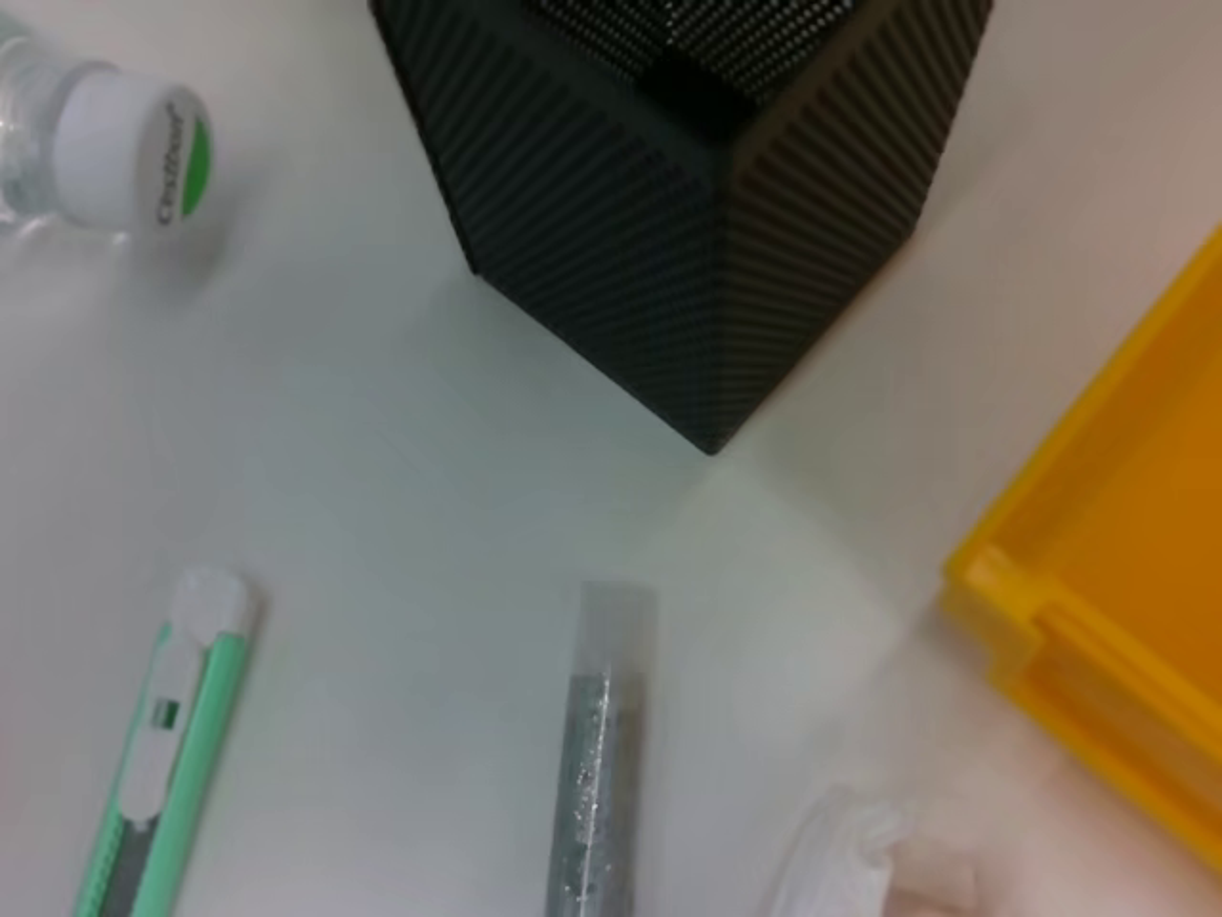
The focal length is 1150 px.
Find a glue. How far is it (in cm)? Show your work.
Location: (594, 784)
Endpoints: (562, 749), (642, 754)
Apparent size = √((642 - 562)² + (754 - 749)²) = 80 px
Actual size ≈ 1.5 cm
Depth = focal length · actual size / apparent size = 1150 · 1.5 / 80 = 21.6 cm
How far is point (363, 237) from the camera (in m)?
0.263
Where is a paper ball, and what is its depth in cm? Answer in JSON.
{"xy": [852, 860], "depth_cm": 20.7}
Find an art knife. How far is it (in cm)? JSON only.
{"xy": [163, 765], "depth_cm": 22.2}
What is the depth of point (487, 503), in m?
0.239
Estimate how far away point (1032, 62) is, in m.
0.270
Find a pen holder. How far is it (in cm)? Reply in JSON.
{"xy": [669, 174], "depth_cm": 15.9}
